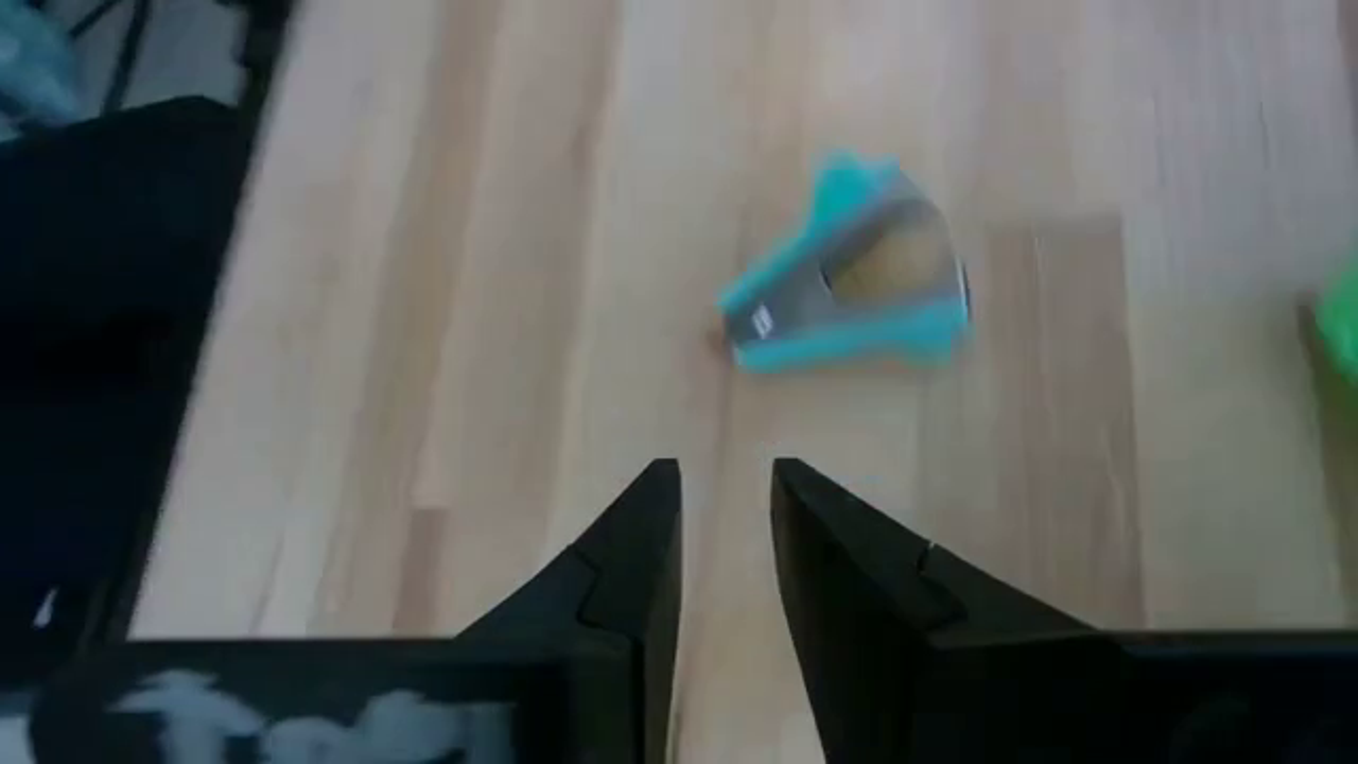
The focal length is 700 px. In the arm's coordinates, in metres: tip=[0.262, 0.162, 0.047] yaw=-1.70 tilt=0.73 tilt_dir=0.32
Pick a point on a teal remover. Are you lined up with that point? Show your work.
Teal remover: at (849, 272)
Going straight down, the gripper lands at: (811, 524)
Gap right in the image ~ 0.013 m
Gap up in the image ~ 0.060 m
Image right, in the arm's axes = (cos(yaw), sin(yaw)) = (cos(-1.70), sin(-1.70)) = (-0.129, -0.992)
Image up, in the arm's axes = (-sin(yaw), cos(yaw)) = (0.992, -0.129)
Move = gap right * image right + gap up * image up = 0.013 * (-0.129, -0.992) + 0.060 * (0.992, -0.129) = (0.058, -0.021) m
New position = tip + move = (0.262, 0.162) + (0.058, -0.021) = (0.320, 0.141) m
Length of the move = sqrt(0.058**2 + (-0.021)**2) = 0.062 m
Lined up (within 0.02 m)? 0.062 >= 0.02, so no
